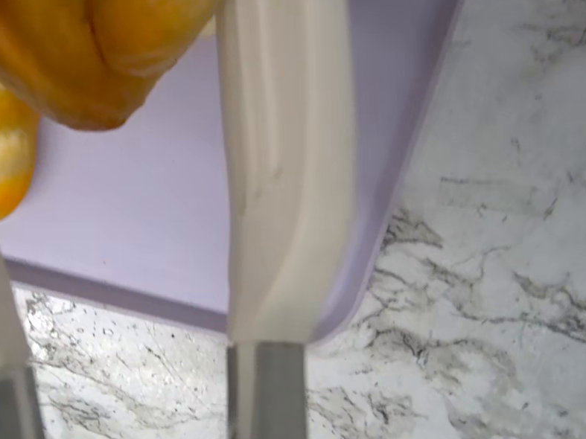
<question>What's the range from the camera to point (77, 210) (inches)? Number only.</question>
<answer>8.7</answer>
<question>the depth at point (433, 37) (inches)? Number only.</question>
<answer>9.7</answer>
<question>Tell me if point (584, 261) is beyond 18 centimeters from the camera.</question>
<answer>yes</answer>
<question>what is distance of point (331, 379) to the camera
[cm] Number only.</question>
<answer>26.8</answer>
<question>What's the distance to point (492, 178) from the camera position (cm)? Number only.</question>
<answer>27.2</answer>
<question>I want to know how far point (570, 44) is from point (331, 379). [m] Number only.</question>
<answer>0.181</answer>
